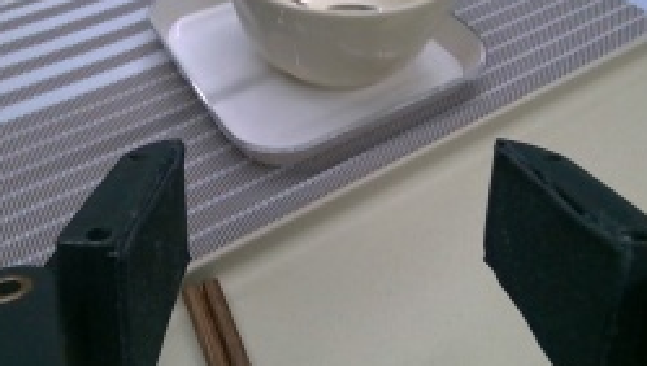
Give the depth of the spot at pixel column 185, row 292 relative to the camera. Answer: Approximately 21.2cm.
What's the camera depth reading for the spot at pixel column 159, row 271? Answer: I'd estimate 8.3cm.
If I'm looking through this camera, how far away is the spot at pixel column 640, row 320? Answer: It's 7.6cm away.
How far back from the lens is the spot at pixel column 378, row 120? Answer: The depth is 26.7cm.
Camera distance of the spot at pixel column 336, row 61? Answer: Looks like 25.6cm.
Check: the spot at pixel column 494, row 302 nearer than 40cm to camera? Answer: yes
